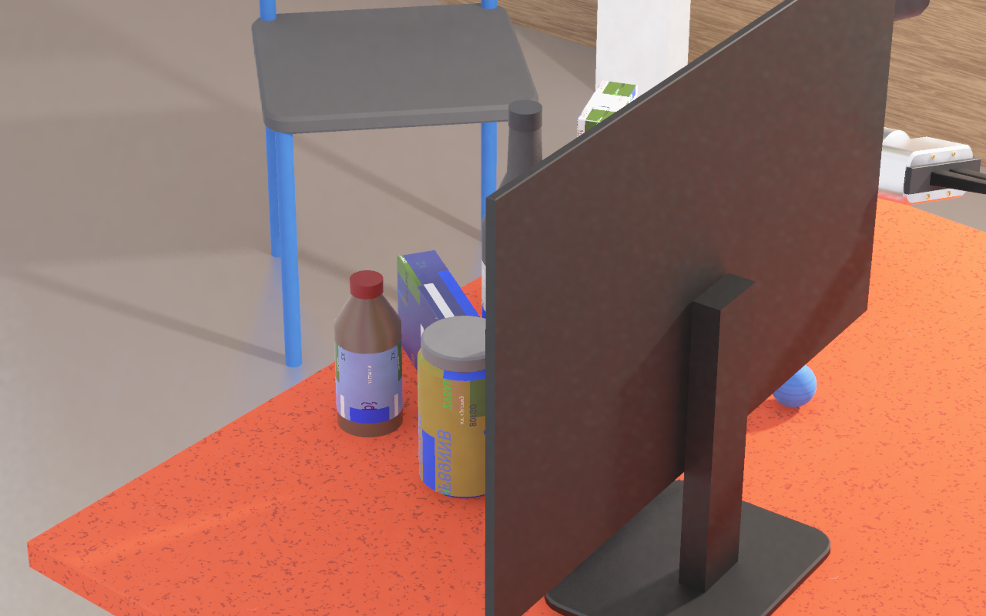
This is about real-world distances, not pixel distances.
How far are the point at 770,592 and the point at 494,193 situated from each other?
561 mm

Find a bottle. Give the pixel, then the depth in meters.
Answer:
[368, 360], 2.221 meters

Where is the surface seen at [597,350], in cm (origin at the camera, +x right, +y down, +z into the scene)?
(7.6, 3.1, 181.4)

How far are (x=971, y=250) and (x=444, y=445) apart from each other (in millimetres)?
709

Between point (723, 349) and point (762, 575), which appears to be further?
point (762, 575)

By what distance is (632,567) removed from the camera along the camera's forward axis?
2.073m

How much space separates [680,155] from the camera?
1.833 meters

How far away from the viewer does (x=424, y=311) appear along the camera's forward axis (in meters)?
2.299

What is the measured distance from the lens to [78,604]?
355.2cm

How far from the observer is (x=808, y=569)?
2.074 m

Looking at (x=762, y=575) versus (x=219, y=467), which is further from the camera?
(x=219, y=467)

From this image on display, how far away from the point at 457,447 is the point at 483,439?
24mm

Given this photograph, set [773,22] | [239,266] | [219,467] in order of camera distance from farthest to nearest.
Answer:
[239,266], [219,467], [773,22]

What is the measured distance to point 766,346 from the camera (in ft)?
6.778

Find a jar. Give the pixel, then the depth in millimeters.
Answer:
(452,406), 2125 millimeters

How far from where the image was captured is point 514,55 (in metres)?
4.090

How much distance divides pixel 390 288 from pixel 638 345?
2.495m

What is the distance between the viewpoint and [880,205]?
104.72 inches

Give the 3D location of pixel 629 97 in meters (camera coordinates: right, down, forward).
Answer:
(0.135, -0.209, 2.453)
